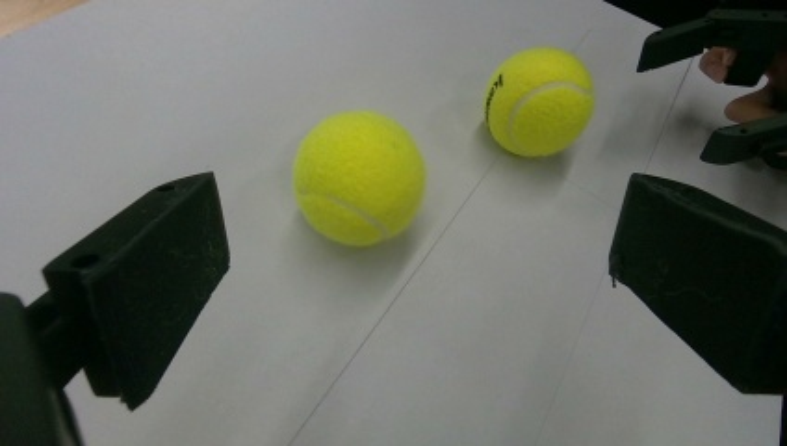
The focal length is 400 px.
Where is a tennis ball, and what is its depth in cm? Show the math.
Position in the image: (359, 171)
Opposite edges: (359, 112), (359, 246)
Size in the image = 246 - 112 = 134 px
Physical size ≈ 6.3 cm
Distance from the camera = focal length * physical size / size in the image = 400 * 6.3 / 134 = 18.8 cm
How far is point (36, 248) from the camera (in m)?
0.192
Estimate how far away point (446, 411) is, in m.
0.186
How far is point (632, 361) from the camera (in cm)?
21.4
